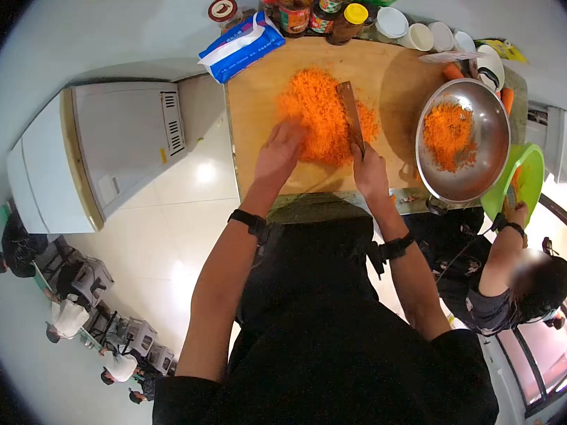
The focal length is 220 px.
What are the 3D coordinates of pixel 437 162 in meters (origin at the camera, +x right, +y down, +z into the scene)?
(0.464, -0.149, 0.525)

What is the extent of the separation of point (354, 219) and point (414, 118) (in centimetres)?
34.4

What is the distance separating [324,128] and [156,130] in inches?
33.93

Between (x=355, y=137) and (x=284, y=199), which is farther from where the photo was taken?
(x=284, y=199)

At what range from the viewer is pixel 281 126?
443 millimetres

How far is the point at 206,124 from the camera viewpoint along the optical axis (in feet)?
3.948

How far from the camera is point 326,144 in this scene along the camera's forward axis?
0.497 meters

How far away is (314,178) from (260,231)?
253 mm

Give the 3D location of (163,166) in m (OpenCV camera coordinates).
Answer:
(-0.606, -0.225, 0.956)

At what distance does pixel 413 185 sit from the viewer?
576mm

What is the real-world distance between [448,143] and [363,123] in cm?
29.2

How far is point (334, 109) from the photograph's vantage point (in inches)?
18.28

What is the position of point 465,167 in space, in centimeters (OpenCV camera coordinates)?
(58.0, -14.2, 50.4)

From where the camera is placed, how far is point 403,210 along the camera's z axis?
0.650 metres

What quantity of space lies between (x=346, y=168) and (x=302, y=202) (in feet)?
0.519

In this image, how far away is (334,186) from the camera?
0.588 m

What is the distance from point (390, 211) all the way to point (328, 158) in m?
0.209

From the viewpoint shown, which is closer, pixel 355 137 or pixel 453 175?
pixel 355 137

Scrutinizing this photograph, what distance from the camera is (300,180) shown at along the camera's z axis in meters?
0.578

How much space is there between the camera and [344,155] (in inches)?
20.33
